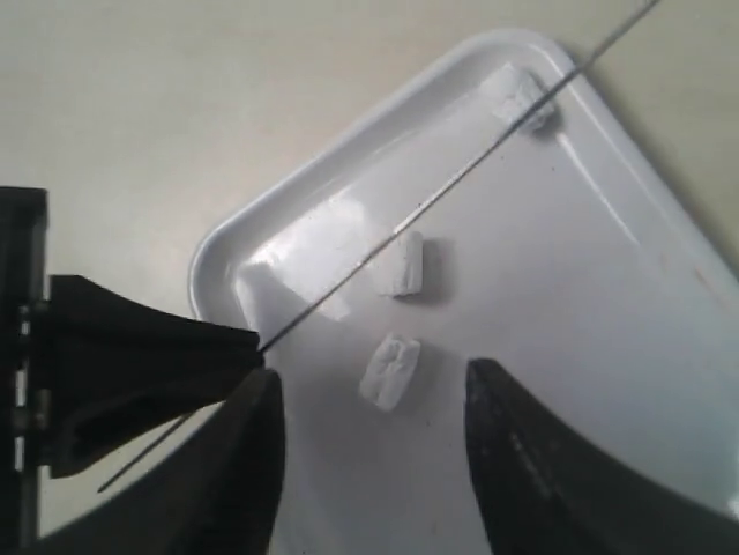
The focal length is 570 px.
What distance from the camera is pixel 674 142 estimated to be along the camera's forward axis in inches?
8.29

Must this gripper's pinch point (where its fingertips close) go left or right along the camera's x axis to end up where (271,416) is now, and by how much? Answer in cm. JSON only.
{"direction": "left", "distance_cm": 1.9}

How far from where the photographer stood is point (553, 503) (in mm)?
69

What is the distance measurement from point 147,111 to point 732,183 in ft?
0.95

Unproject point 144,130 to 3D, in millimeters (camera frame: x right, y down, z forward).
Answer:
(-128, -71, 328)

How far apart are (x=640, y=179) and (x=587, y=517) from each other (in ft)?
0.56

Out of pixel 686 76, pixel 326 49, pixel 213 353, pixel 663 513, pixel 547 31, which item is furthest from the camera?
pixel 326 49

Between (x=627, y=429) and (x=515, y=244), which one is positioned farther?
(x=515, y=244)

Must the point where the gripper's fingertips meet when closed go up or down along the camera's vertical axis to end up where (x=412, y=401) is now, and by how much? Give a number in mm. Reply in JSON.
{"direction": "down", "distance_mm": 27}

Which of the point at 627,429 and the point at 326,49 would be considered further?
the point at 326,49

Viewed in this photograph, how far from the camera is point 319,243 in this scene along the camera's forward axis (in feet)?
0.87

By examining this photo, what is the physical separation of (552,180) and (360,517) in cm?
15.6

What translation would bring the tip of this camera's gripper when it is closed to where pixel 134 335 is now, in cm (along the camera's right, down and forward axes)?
(-6.9, -1.0, 4.5)

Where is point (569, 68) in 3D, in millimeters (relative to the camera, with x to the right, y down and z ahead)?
(78, -72, 222)

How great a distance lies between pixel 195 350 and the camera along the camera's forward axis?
0.18 m

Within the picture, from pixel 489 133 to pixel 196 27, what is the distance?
18.7 centimetres

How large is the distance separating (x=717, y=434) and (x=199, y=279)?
22.5 cm

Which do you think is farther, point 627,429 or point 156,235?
point 156,235

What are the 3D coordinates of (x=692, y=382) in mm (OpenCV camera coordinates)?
(109, 43, 194)

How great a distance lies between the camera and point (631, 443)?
199mm

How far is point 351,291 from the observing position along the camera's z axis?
0.25 m

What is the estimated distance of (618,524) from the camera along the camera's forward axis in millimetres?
62

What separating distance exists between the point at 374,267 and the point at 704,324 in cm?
12.4

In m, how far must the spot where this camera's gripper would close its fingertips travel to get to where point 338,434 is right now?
0.13

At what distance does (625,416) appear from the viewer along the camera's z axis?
20.1 cm

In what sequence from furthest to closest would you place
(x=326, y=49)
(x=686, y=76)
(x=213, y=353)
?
(x=326, y=49)
(x=686, y=76)
(x=213, y=353)

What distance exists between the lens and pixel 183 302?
29.3 centimetres
